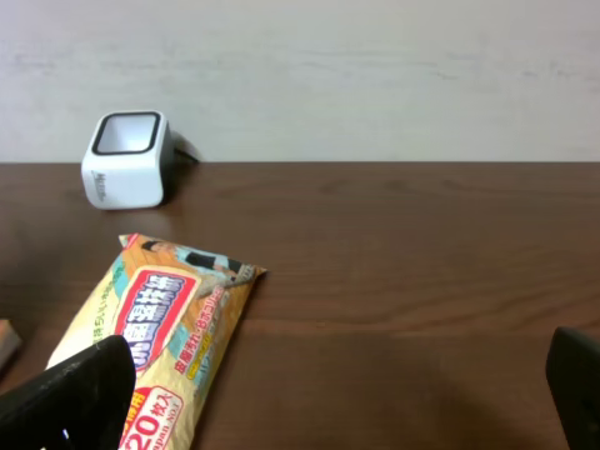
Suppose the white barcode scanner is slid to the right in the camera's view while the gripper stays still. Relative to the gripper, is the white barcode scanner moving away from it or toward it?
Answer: toward it
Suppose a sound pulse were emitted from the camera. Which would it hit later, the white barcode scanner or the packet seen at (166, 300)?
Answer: the white barcode scanner
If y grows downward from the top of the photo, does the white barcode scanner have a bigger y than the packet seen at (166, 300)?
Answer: no
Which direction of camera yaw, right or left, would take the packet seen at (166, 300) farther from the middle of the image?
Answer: right
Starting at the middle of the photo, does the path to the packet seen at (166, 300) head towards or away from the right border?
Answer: away from
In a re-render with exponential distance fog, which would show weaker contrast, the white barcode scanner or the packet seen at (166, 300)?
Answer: the white barcode scanner
